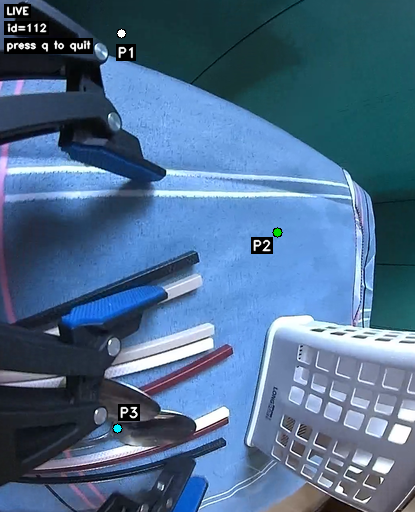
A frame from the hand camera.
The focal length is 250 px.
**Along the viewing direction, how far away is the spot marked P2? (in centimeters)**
~19.1 cm

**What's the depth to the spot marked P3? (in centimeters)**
~11.3 cm

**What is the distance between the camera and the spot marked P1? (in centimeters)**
~35.9 cm

